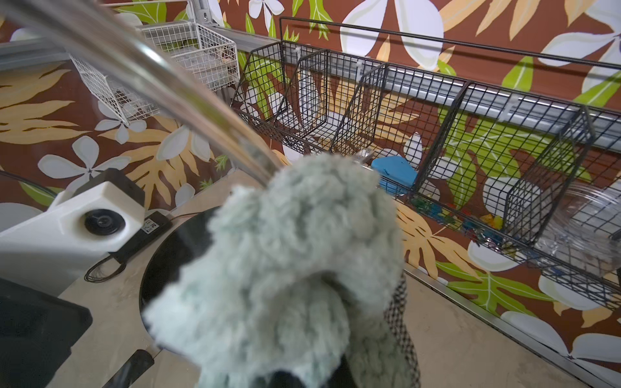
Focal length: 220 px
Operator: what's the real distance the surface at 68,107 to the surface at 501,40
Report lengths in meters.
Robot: Approximately 0.741 meters.
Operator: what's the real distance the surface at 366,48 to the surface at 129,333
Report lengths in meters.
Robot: Approximately 0.678 meters.
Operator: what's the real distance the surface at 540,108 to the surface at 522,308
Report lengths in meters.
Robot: Approximately 0.394 meters.
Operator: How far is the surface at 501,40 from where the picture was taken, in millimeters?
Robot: Approximately 265 millimeters.
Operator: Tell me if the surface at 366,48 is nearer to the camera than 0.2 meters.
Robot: No.
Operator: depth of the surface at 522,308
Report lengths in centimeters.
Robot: Approximately 43.8 centimeters.
